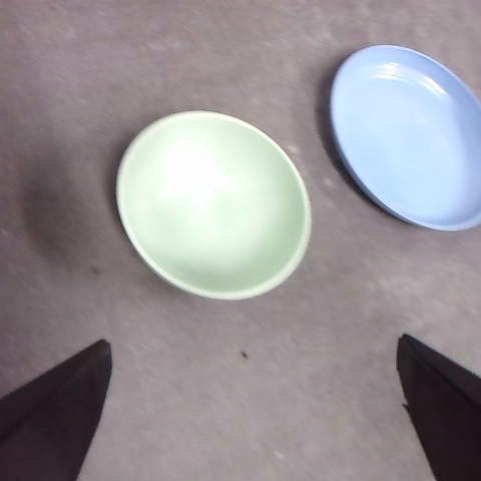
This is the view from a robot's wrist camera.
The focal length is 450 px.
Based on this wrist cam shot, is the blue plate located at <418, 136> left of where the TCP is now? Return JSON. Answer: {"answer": false}
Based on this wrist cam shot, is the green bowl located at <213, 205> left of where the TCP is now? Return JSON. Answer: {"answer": true}
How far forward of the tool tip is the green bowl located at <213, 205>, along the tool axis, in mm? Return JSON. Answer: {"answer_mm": 246}
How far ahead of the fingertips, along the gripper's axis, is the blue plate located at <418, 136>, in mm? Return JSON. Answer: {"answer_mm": 380}
